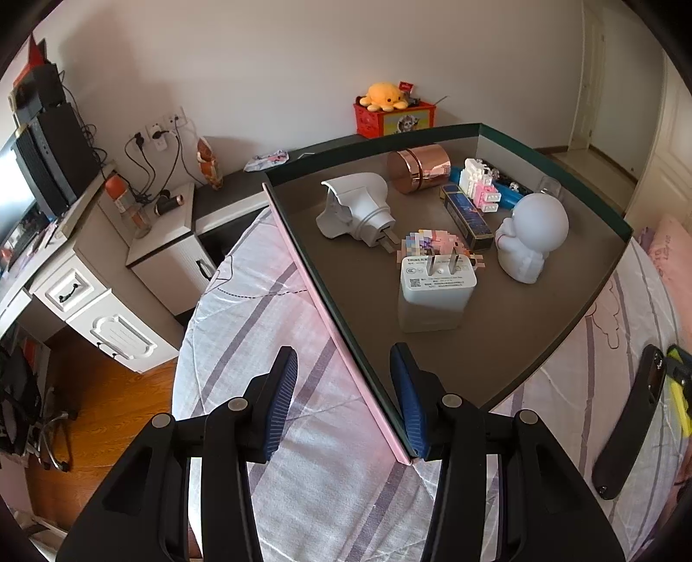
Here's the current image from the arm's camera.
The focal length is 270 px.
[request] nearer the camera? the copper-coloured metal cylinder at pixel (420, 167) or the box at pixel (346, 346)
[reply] the box
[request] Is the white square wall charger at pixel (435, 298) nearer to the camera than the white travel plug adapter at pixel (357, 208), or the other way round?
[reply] the white square wall charger
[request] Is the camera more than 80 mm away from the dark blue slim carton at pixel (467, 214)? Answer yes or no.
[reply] yes
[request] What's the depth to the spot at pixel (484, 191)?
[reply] 204 mm
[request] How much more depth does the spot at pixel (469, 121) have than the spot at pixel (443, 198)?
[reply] 1086 mm
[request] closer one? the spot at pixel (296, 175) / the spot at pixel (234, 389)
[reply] the spot at pixel (234, 389)
